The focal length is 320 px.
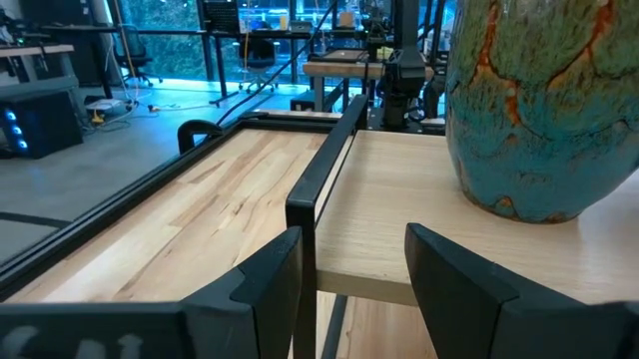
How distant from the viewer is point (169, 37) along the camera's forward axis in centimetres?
453.9

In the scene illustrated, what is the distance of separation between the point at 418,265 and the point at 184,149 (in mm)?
726

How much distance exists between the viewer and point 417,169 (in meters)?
0.229

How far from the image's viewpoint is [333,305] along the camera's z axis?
309mm

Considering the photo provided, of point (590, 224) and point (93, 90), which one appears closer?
point (590, 224)

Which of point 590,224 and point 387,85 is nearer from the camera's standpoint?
point 590,224

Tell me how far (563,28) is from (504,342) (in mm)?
110

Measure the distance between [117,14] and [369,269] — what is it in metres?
5.522

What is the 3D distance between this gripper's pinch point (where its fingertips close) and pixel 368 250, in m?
0.039

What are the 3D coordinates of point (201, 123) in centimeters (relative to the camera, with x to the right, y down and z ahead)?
(-27.6, -13.5, 73.3)

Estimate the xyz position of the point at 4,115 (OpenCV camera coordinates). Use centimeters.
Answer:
(-272.4, -57.6, 274.4)

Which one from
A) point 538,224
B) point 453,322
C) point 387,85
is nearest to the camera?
point 453,322

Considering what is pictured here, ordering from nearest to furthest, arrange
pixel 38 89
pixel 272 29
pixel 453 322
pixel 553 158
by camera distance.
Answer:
pixel 453 322 < pixel 553 158 < pixel 38 89 < pixel 272 29

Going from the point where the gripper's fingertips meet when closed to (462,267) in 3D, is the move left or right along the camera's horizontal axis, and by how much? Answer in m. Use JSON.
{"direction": "right", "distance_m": 0.021}

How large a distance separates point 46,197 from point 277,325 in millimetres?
3125

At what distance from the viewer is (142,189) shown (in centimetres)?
50.2

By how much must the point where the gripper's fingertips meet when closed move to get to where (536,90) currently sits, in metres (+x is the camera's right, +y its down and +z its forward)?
(0.071, -0.054, 0.012)

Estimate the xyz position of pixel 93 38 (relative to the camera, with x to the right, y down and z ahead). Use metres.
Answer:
(-2.994, -1.884, 4.175)

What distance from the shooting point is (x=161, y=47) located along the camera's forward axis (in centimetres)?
464.3

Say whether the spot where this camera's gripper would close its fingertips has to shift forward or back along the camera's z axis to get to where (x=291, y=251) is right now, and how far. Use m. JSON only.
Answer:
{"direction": "back", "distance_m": 0.026}

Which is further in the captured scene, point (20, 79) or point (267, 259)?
point (20, 79)

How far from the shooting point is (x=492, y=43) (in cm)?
12.7

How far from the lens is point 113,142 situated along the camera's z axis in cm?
344.0

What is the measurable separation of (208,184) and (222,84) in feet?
14.605

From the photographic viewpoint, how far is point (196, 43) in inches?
178.65

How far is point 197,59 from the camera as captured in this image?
15.215 feet

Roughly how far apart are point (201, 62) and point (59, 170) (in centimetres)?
251.3
